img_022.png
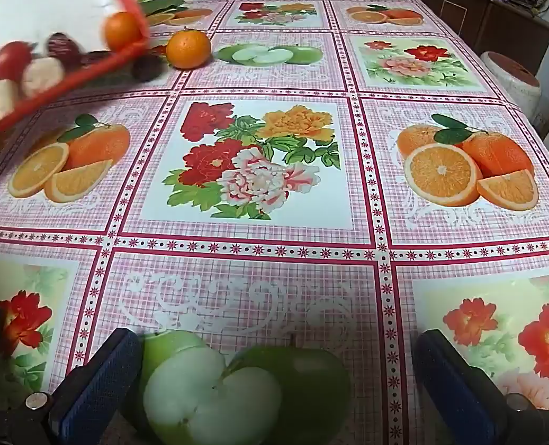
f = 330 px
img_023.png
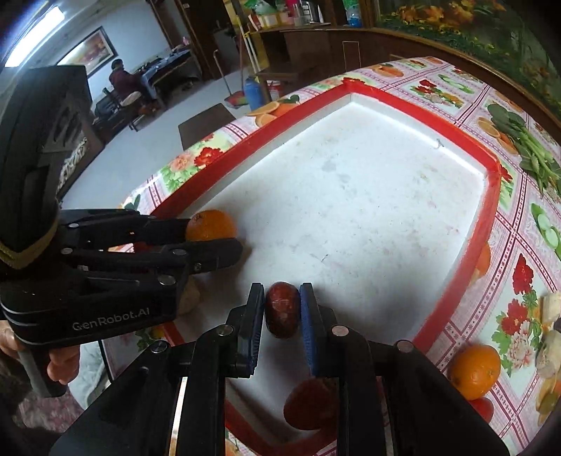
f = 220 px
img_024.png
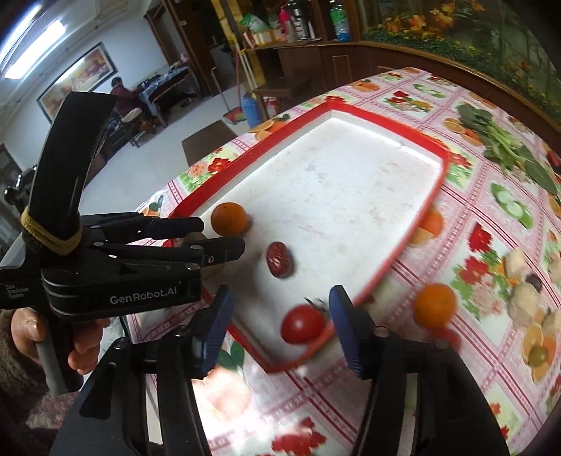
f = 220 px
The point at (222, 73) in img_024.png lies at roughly 301.4 centimeters from the camera.
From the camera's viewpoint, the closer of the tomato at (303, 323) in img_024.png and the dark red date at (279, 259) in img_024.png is the tomato.
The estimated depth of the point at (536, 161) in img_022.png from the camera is 15.2 centimeters.
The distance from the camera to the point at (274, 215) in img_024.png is 22.1 centimeters.
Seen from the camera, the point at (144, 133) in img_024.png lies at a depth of 278.8 centimeters.
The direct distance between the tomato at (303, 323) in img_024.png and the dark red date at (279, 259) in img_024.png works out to 5.7 centimeters.
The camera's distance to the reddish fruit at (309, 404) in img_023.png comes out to 7.8 centimeters.
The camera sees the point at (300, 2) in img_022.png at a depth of 33.4 centimeters.
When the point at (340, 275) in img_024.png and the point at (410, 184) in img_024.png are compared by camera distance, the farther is the point at (410, 184) in img_024.png.
